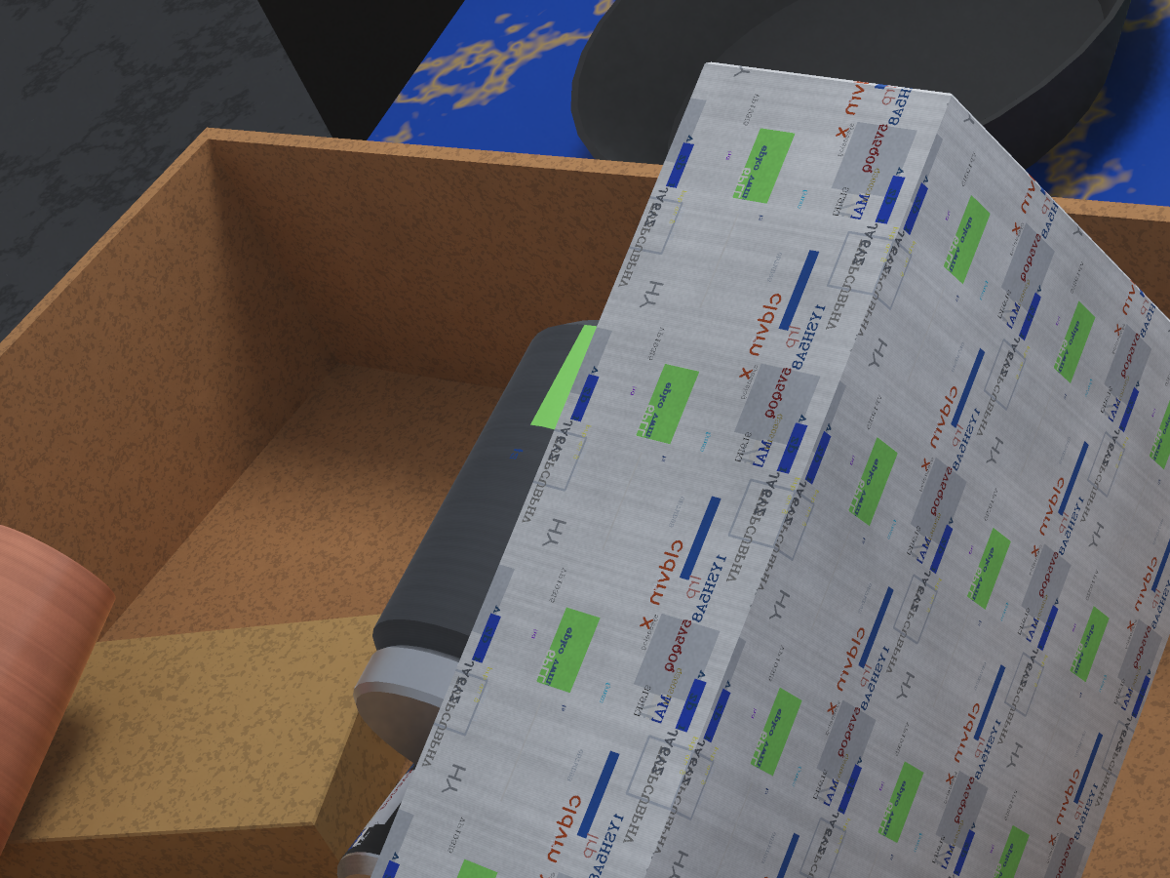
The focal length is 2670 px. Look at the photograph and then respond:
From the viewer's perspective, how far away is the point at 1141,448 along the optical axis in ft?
2.011

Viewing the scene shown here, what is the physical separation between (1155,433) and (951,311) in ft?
0.323

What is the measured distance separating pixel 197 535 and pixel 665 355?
529 mm

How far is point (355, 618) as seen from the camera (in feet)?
2.981

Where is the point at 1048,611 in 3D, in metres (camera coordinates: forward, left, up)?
(0.595, -0.103, -0.038)

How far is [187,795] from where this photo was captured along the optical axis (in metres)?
0.874

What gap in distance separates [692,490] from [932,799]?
0.321 feet

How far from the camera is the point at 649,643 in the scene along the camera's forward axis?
1.700 feet

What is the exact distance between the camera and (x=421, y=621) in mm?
725

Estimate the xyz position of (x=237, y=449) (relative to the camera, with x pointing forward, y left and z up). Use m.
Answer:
(1.056, 0.138, -0.004)

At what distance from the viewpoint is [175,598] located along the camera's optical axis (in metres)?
1.016

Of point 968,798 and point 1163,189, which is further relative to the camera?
point 1163,189

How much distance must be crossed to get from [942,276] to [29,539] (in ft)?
1.416

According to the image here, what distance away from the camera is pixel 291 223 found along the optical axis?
40.73 inches

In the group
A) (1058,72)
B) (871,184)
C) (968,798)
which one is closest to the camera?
(871,184)

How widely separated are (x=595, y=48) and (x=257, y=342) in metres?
0.194

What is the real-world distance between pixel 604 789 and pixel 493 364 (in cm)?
52.5

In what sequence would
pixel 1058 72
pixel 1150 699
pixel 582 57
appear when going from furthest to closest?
pixel 582 57 > pixel 1058 72 > pixel 1150 699

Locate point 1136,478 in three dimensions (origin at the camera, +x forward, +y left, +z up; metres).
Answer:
(0.614, -0.127, -0.009)

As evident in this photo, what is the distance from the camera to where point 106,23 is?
3.645 metres

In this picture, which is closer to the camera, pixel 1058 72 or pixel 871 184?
pixel 871 184

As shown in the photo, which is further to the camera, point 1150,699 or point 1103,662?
point 1150,699

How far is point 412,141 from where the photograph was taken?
3.964ft
